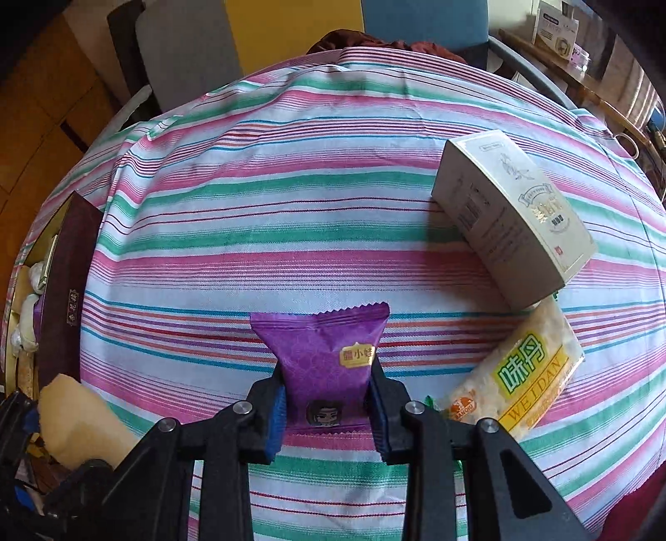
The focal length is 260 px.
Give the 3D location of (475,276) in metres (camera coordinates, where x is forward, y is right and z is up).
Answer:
(0.133, 0.088, 0.008)

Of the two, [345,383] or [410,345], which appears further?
[410,345]

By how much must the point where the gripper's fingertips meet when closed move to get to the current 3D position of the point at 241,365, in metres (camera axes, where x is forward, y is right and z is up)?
(0.002, -0.048, -0.005)

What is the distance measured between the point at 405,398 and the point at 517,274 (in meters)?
0.089

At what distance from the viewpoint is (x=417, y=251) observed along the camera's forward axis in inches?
5.65

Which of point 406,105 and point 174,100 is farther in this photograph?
point 174,100

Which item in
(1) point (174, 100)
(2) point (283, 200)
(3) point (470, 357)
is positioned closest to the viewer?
(3) point (470, 357)

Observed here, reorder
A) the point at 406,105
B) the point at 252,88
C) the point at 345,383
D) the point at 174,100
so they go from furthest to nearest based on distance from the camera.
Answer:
the point at 174,100
the point at 252,88
the point at 406,105
the point at 345,383

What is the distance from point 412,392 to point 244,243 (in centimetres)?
13.3

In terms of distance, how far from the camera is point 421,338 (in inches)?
4.97

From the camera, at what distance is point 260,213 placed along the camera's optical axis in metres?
0.165

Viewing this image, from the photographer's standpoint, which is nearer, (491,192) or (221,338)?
(491,192)

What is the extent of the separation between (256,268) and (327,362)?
3.25 inches

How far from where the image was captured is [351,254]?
0.484 ft

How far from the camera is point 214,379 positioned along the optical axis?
0.424 feet

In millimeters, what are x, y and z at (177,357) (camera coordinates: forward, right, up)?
(136, -93, -42)

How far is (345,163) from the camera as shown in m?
0.173

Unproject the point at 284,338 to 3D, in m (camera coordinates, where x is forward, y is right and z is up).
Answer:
(0.097, -0.017, -0.018)

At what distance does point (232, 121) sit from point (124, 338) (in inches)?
9.02

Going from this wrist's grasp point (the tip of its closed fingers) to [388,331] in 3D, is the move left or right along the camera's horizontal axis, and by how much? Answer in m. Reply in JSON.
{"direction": "right", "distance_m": 0.031}

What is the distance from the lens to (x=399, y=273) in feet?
0.460

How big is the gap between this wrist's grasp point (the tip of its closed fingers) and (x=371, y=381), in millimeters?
39

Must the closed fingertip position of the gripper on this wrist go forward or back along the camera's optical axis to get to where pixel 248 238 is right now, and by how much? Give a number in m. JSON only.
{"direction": "forward", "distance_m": 0.030}

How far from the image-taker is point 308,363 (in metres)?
0.093

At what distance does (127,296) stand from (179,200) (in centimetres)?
8.9

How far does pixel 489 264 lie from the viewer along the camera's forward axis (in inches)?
5.05

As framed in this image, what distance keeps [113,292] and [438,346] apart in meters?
0.244
